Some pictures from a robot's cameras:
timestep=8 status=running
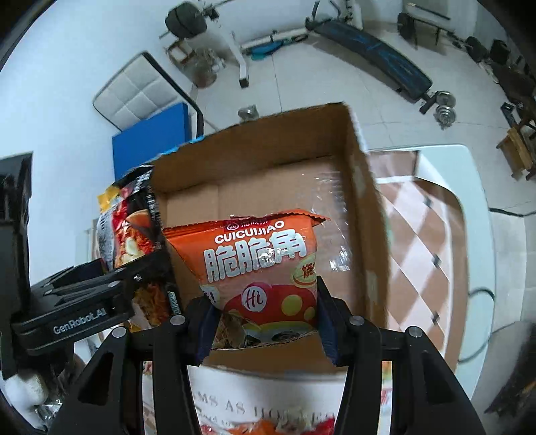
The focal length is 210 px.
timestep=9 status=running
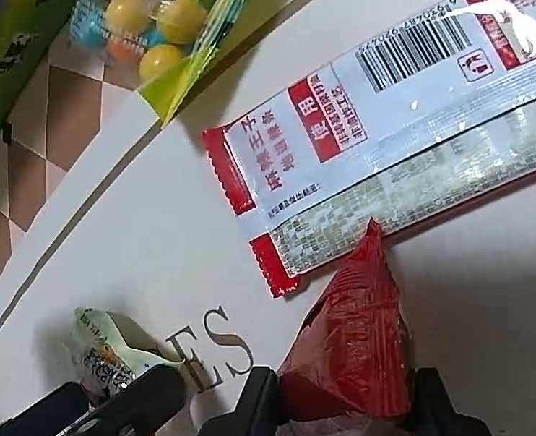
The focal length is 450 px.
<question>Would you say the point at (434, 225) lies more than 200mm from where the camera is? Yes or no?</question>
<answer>no</answer>
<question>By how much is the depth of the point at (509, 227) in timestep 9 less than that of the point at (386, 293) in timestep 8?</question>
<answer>29mm</answer>
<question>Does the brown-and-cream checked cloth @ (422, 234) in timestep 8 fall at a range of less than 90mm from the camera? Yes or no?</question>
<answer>no</answer>
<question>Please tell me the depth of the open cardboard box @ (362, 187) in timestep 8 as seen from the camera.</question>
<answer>196mm</answer>
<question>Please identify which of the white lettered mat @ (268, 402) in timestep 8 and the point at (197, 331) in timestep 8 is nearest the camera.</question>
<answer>the point at (197, 331) in timestep 8</answer>
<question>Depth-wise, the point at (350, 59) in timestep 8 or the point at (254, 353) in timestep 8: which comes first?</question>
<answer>the point at (254, 353) in timestep 8</answer>
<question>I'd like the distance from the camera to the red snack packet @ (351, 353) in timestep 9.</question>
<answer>98mm</answer>
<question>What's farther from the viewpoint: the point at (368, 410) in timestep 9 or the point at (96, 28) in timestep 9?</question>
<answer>the point at (96, 28) in timestep 9</answer>
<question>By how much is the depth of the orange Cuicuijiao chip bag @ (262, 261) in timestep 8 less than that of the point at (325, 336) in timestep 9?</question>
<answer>22mm</answer>
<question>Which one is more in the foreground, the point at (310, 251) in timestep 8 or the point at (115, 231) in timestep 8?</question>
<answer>the point at (310, 251) in timestep 8</answer>
